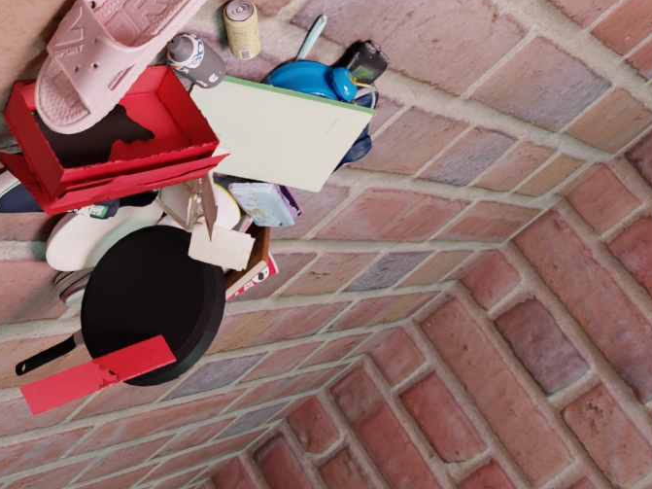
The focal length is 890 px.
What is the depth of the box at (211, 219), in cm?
113.7
